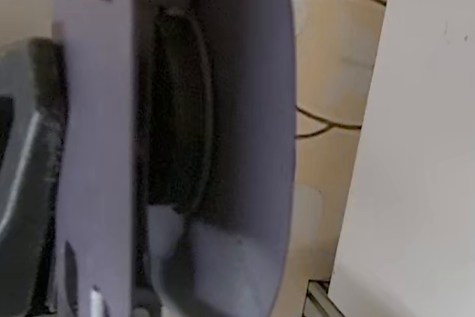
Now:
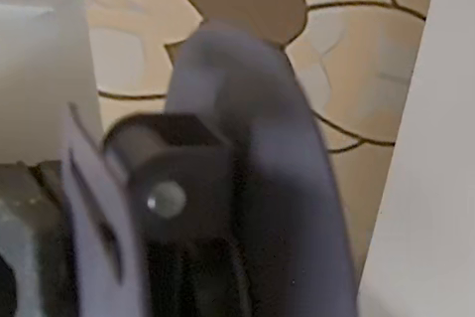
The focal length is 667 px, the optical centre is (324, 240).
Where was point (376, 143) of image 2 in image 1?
[344, 127]
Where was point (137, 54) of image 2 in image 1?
hidden
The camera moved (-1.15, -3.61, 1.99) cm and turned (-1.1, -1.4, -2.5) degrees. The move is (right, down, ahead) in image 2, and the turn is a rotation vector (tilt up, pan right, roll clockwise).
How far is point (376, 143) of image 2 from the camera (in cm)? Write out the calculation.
Match in image 1: (344, 127)
Lens distortion: small, but non-square pixels can throw off triangulation
Depth by eye ≈ 77.8 cm
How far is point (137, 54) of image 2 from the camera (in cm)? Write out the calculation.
Match in image 1: hidden, so can't triangulate
Depth by eye ≈ 68.3 cm
